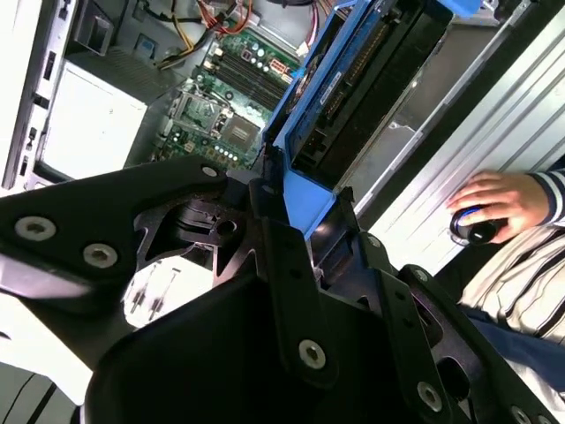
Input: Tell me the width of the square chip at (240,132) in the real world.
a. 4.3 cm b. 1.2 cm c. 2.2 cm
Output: a. 4.3 cm
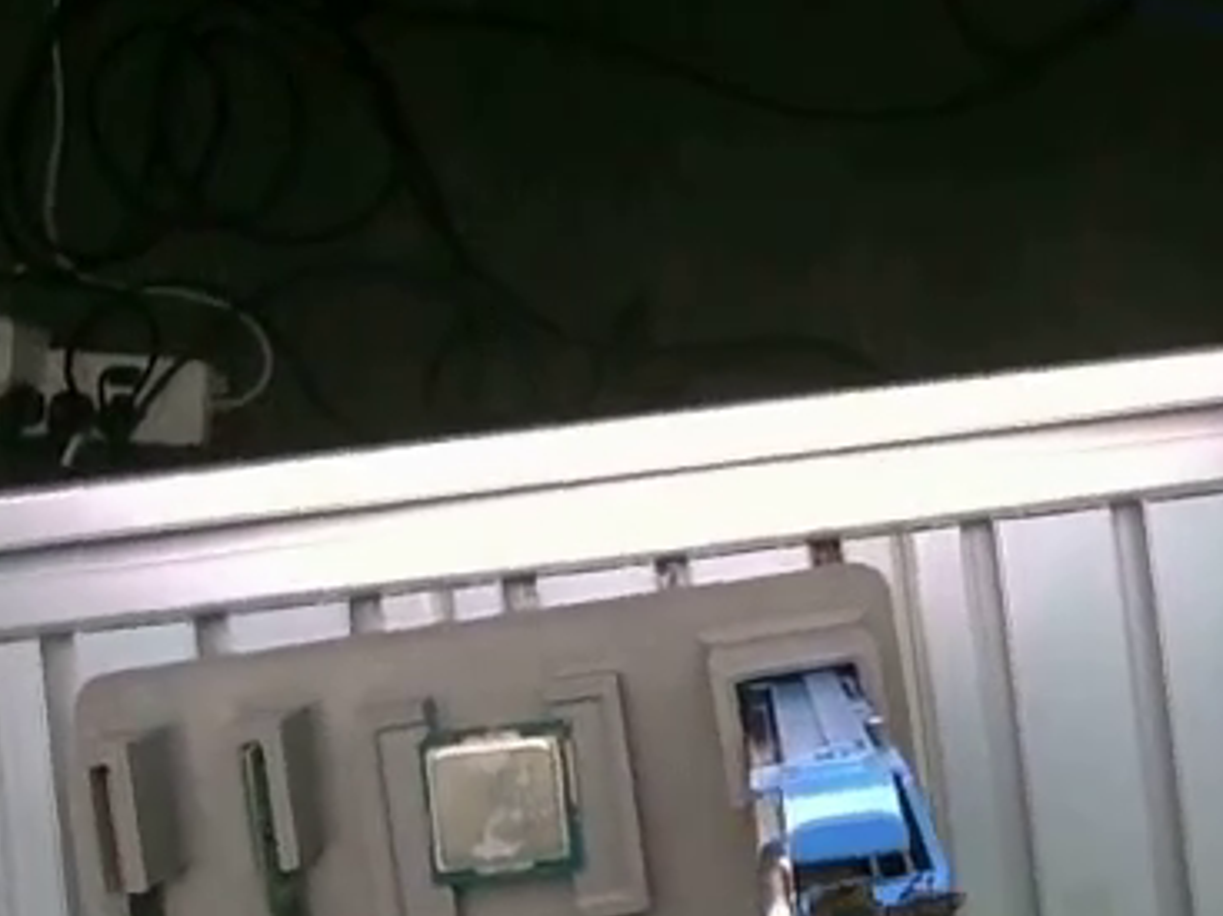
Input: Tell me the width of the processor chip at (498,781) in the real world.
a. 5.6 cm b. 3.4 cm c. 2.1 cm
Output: b. 3.4 cm
